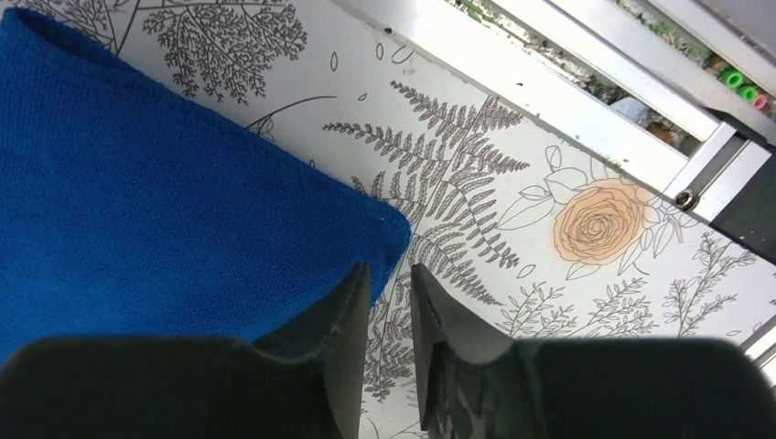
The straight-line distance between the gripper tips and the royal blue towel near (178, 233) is 79 mm.
